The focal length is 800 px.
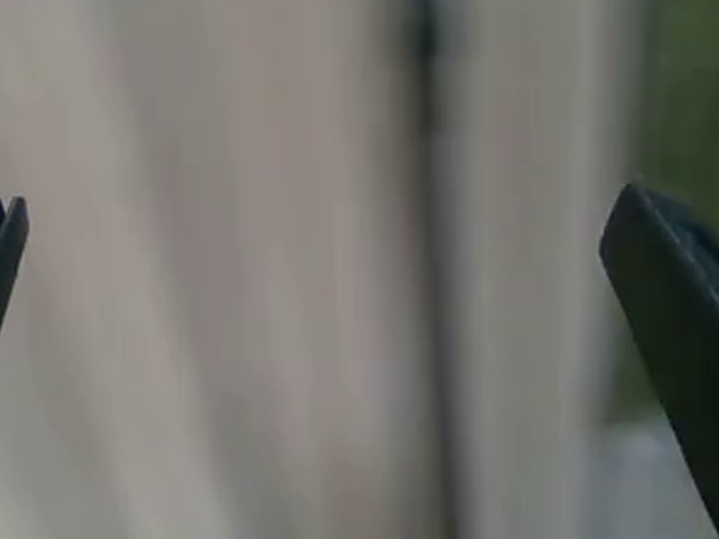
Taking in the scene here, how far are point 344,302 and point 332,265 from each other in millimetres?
38

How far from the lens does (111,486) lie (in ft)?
3.003

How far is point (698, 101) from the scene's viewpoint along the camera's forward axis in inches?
24.42

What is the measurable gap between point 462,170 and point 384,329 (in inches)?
6.48

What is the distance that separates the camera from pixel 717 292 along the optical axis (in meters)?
0.137

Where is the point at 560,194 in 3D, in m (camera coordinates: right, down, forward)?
(0.161, -0.062, 0.688)

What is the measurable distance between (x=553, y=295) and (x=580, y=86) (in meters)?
0.199

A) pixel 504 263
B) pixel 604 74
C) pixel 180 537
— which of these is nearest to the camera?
pixel 604 74

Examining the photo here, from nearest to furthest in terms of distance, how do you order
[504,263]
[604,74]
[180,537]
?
[604,74], [504,263], [180,537]

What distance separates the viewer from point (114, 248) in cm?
67.6

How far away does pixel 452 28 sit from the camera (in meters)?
0.663

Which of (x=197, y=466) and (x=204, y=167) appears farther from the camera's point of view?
(x=197, y=466)

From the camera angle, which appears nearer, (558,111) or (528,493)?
(558,111)

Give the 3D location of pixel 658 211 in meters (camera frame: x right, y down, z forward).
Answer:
(0.054, -0.011, 0.157)

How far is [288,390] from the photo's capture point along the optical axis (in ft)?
2.832

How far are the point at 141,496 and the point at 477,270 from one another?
0.469 metres

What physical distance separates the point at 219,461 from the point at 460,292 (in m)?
0.299

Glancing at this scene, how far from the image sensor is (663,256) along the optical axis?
0.150 m

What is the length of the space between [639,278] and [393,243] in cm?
57.4

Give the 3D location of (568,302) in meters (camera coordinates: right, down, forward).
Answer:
(0.180, 0.028, 0.741)

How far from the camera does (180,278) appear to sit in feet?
2.283

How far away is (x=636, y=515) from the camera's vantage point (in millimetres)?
917
